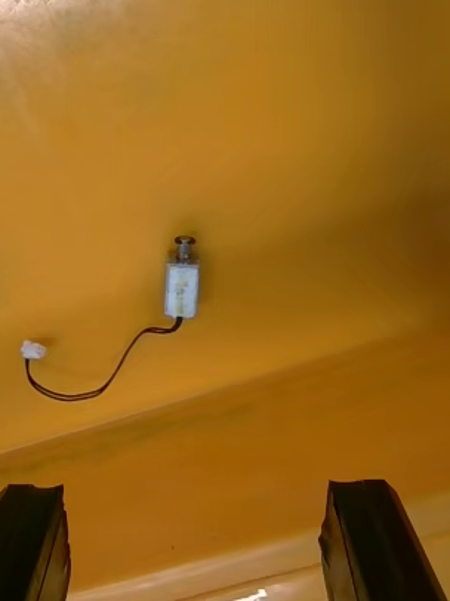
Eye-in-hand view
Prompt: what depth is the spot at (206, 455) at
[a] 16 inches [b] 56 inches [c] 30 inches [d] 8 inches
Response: d

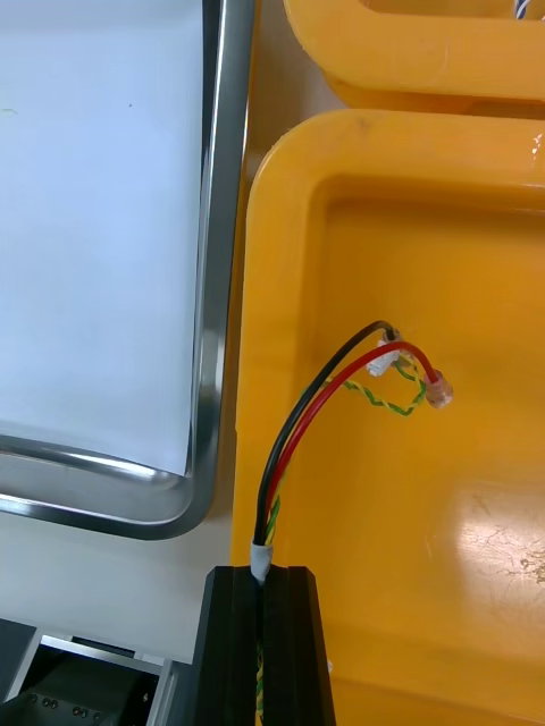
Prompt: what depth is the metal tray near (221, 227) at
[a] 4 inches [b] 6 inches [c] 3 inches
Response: b

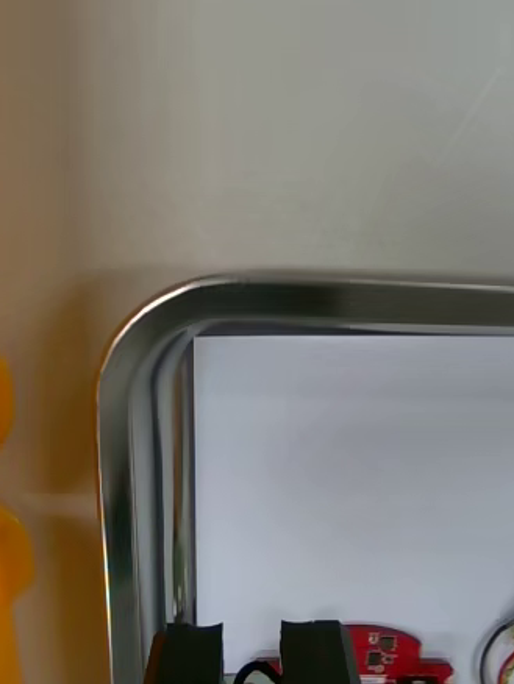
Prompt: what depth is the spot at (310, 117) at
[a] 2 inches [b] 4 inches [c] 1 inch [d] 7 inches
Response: d

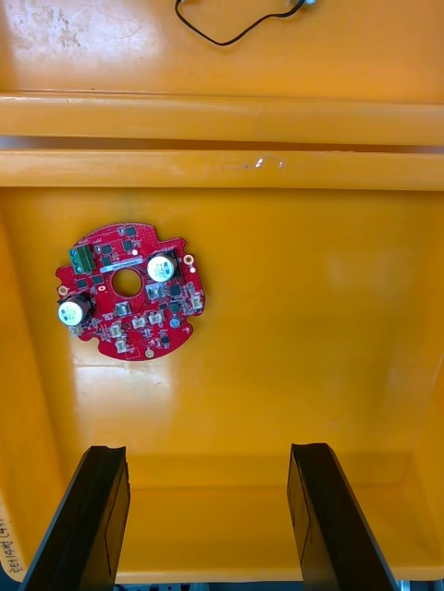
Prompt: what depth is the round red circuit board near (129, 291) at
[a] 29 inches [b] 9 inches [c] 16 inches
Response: b

